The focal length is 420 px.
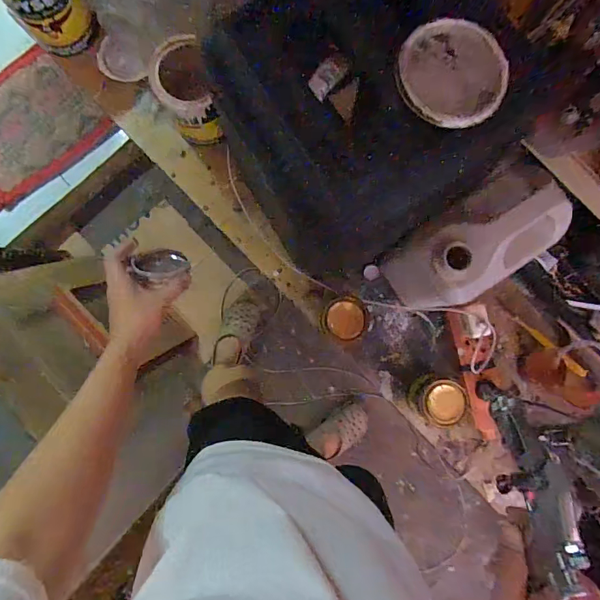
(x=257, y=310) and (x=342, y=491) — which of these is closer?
(x=342, y=491)

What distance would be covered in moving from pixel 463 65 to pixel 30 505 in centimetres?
50.7

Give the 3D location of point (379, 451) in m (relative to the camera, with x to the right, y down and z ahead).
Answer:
(0.245, 0.469, 1.310)

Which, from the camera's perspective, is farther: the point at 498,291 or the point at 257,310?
the point at 257,310

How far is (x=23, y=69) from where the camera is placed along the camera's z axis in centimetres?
127.2

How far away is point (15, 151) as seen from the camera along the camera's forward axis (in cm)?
128.5

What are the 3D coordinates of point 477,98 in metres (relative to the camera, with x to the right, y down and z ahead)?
(0.152, -0.173, 0.364)

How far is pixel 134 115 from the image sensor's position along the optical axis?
698 millimetres

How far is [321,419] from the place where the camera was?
4.235ft

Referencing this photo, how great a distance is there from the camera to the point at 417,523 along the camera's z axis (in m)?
1.291

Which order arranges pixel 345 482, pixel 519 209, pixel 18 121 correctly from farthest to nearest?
pixel 18 121
pixel 345 482
pixel 519 209

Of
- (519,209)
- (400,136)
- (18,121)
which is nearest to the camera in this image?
(519,209)

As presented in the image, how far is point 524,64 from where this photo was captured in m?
0.578

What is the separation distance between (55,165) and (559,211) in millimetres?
1377

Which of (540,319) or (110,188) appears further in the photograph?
(110,188)

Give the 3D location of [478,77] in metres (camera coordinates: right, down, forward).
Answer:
(0.154, -0.192, 0.365)

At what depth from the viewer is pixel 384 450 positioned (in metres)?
1.318

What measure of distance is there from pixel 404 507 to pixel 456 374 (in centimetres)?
81.1

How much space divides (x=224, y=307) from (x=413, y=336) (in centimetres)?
81.2

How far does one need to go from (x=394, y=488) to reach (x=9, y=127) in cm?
160.8

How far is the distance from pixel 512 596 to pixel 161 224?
1335 mm

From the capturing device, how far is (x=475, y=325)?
0.607 meters

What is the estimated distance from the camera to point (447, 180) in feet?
2.039
